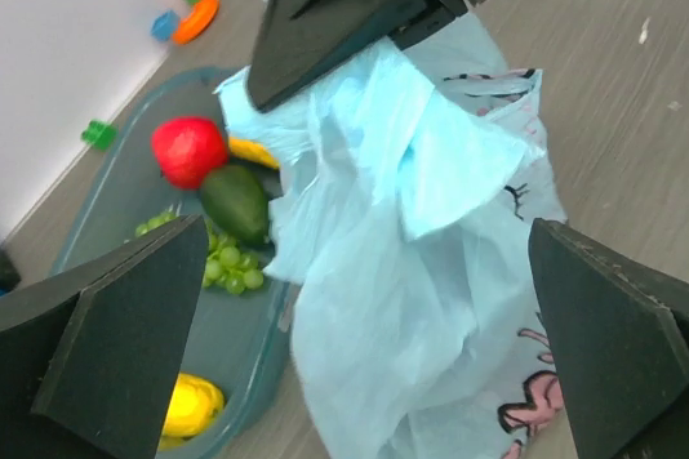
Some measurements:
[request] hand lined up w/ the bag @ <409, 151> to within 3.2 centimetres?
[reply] Yes.
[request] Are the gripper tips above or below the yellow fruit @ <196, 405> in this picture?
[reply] Above.
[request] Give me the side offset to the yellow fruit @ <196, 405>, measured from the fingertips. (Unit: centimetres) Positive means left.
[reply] 14.2
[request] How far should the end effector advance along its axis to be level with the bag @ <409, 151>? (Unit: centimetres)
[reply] 3.1
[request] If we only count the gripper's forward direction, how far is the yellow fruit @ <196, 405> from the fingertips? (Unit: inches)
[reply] 2.1
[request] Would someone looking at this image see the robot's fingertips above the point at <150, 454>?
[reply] Yes.
